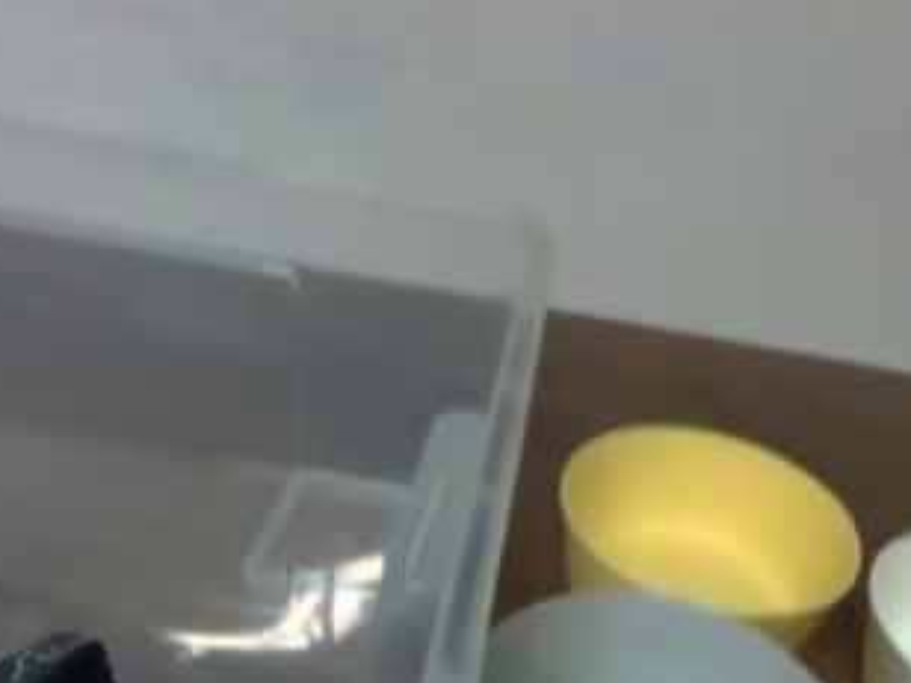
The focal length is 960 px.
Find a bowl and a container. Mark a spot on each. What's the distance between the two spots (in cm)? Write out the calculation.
Bowl: pixel (705, 524), depth ≈ 42.5 cm
Container: pixel (69, 382), depth ≈ 38.9 cm
Difference in the image plane ≈ 27.1 cm
Depth difference = 42.5 − 38.9 = 3.6 cm
Straight-line distance = √(difference in the image plane² + depth difference²) = √(27.1² + 3.6²) = 27.3 cm
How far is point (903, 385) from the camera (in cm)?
59.8
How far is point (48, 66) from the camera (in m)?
0.55
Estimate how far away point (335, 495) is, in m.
0.40
